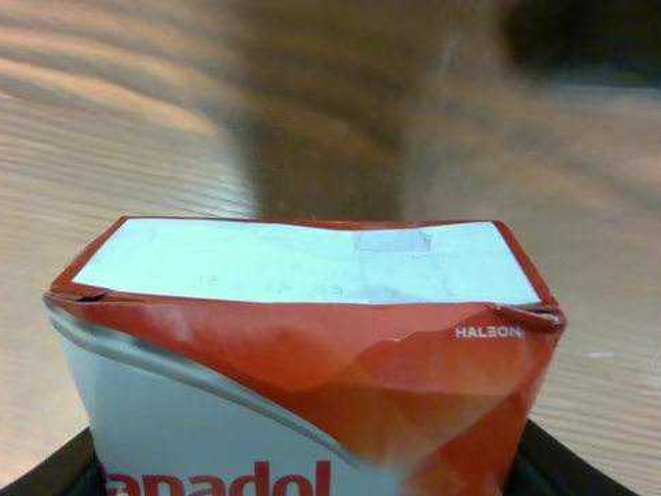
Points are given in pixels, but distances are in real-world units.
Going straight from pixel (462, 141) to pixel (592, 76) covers 42 millimeters.
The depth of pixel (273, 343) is 57 millimeters.
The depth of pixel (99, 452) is 61 millimeters.
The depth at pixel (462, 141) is 149 millimeters.
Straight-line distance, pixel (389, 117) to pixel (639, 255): 100 millimeters.
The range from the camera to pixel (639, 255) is 162 millimeters.
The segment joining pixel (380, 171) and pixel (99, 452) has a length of 117 millimeters.
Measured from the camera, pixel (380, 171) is 152 millimeters away.
